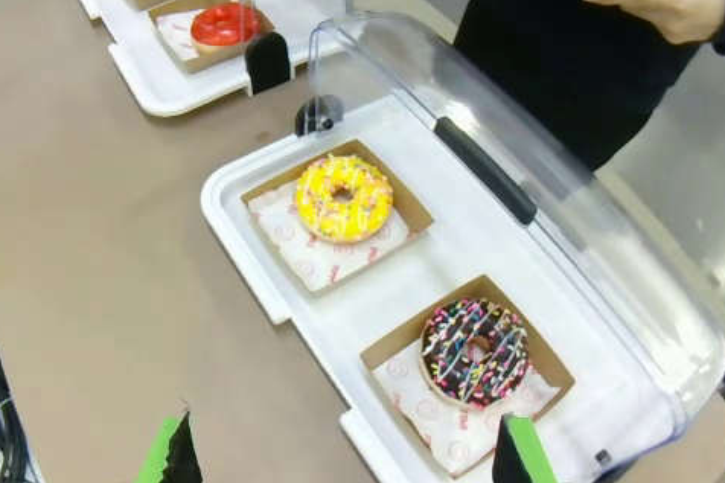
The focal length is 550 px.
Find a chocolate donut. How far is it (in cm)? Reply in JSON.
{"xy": [474, 340], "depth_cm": 44.9}
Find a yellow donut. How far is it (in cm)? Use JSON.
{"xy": [344, 197], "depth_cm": 53.0}
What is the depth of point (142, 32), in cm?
69.6
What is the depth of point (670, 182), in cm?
179.4
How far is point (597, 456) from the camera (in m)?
0.412
